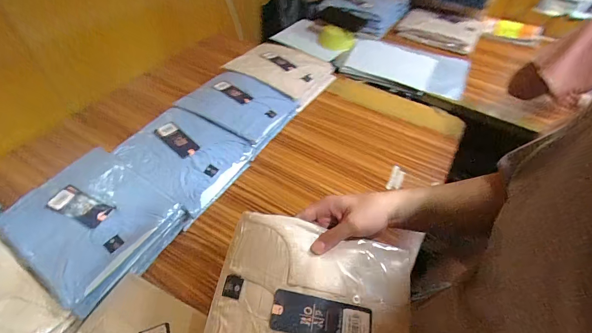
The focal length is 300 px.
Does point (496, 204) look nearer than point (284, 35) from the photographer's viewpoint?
Yes

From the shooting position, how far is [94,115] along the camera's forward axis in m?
0.773

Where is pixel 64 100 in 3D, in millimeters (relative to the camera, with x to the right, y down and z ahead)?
(-582, -165, 751)

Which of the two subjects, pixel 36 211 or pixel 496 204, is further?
pixel 36 211

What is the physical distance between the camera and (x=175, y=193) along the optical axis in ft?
1.850

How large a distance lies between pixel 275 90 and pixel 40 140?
58.4 cm

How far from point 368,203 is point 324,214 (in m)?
0.063

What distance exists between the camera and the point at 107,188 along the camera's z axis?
1.768 ft

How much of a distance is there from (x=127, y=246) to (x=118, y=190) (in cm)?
11.2

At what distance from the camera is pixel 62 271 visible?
459 millimetres

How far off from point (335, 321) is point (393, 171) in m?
0.445

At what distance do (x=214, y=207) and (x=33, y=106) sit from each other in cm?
52.0

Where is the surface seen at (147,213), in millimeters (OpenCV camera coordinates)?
(-259, 82, 524)

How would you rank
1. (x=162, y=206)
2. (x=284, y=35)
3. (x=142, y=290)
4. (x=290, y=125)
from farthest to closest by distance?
(x=284, y=35), (x=290, y=125), (x=162, y=206), (x=142, y=290)

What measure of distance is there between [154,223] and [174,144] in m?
0.193

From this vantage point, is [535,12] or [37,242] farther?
[535,12]

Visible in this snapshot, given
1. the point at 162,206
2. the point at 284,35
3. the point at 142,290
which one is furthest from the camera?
the point at 284,35

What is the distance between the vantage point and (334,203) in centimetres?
42.4

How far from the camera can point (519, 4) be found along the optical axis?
112.5 cm

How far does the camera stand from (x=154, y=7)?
1.066 metres

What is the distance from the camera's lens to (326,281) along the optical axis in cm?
38.6

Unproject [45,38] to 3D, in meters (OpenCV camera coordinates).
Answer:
(-0.572, -0.293, 0.682)

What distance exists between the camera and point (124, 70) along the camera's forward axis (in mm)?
843
